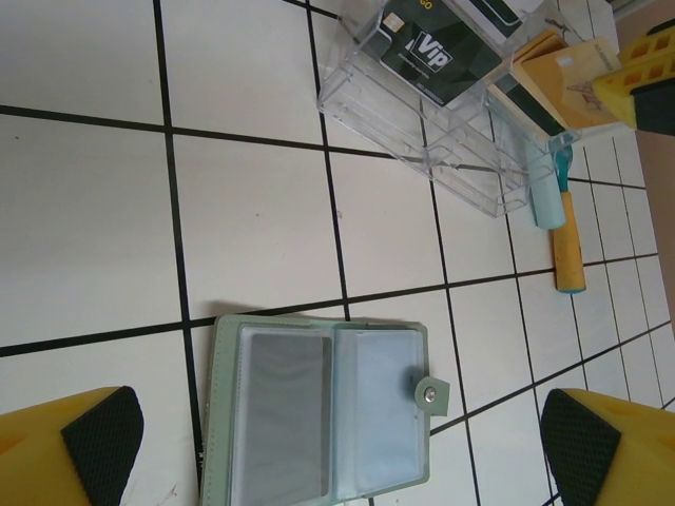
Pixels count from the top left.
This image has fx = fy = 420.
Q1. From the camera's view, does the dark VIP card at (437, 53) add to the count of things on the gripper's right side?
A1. yes

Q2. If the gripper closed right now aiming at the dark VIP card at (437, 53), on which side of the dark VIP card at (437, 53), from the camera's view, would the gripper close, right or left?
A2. left

